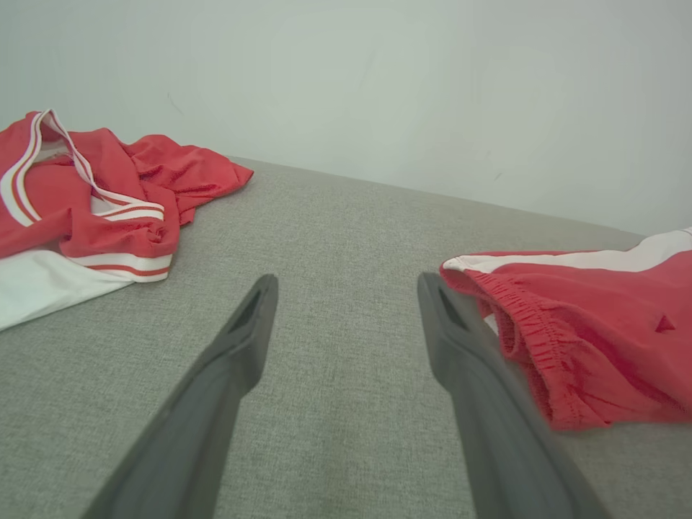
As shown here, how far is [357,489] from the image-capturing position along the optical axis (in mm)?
166

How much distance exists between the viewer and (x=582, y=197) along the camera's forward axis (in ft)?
2.147

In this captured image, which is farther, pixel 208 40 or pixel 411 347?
pixel 208 40

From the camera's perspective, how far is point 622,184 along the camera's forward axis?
63.7 cm

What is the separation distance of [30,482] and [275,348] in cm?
13.1

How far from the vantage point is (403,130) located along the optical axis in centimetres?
61.3

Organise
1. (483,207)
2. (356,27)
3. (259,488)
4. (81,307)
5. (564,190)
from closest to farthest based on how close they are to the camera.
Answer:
(259,488) < (81,307) < (483,207) < (356,27) < (564,190)

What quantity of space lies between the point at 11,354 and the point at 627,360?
358 millimetres

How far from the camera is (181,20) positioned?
54.7cm

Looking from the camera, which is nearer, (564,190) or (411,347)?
(411,347)

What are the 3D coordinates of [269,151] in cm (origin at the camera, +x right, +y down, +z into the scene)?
(-13.7, -19.5, 64.5)

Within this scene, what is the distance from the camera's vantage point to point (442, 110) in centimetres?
59.5

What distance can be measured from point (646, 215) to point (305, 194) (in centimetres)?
67.9

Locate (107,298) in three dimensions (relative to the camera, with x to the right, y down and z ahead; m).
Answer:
(-0.158, 0.026, 0.227)

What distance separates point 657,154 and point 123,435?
0.839 metres

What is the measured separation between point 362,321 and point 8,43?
78.7 cm

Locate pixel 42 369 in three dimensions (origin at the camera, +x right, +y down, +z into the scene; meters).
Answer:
(-0.168, 0.061, 0.184)

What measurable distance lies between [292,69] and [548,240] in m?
0.463

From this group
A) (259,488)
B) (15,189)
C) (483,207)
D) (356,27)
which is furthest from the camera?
(356,27)

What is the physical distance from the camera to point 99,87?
0.601m

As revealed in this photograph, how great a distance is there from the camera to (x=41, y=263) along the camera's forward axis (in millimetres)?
222

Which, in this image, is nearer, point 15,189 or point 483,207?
point 15,189

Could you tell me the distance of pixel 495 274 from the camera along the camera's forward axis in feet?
0.804
